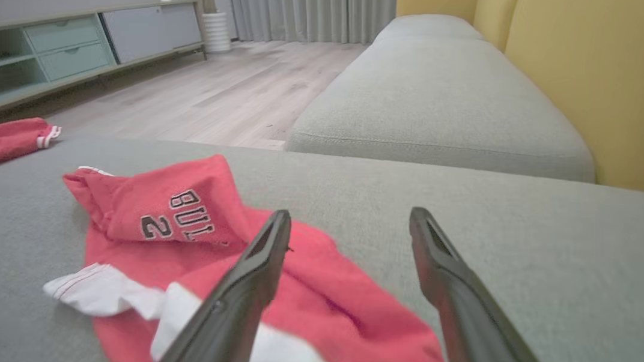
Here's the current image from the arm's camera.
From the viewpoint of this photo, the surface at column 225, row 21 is 123in away.
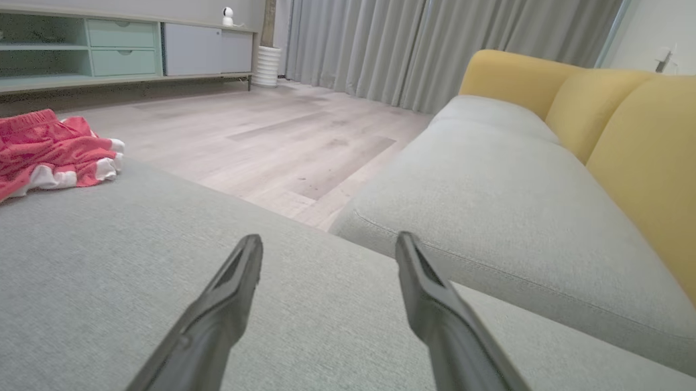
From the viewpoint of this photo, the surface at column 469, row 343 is 3in away.
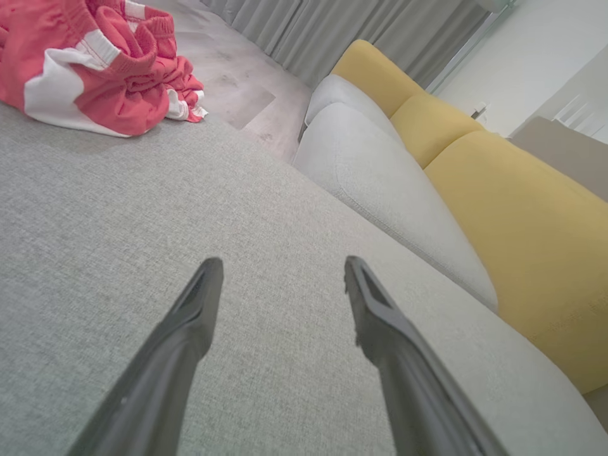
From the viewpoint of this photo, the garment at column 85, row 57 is 8in away.
